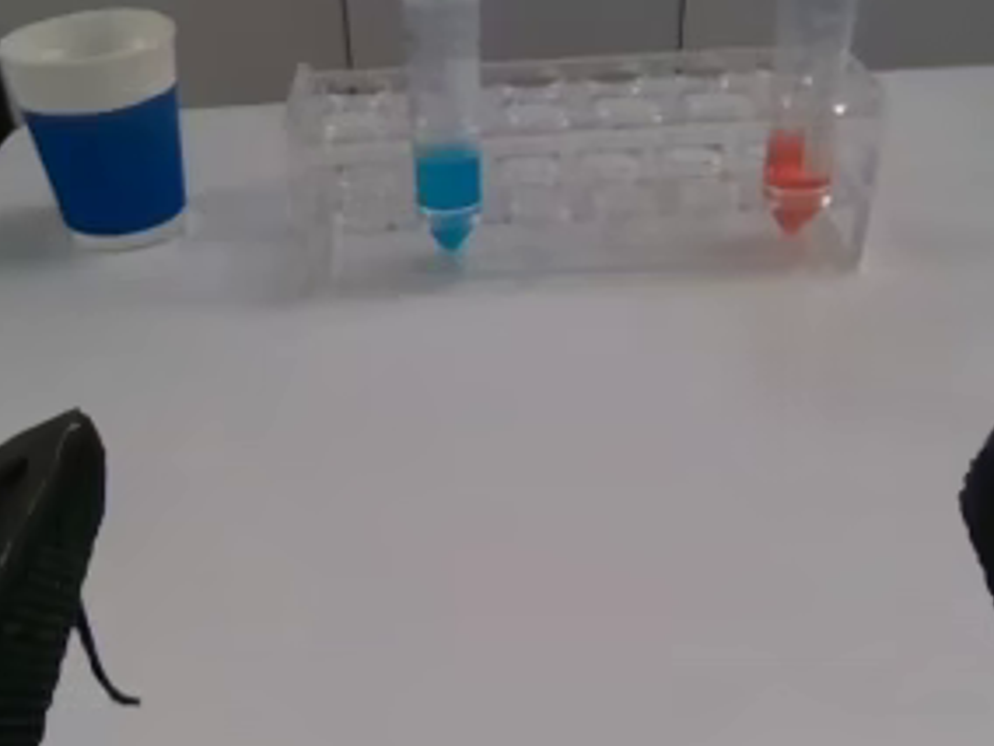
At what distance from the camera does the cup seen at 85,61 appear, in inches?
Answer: roughly 18.5 inches
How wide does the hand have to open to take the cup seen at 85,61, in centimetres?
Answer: roughly 6.4 centimetres
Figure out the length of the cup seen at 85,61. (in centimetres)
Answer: roughly 10.9 centimetres
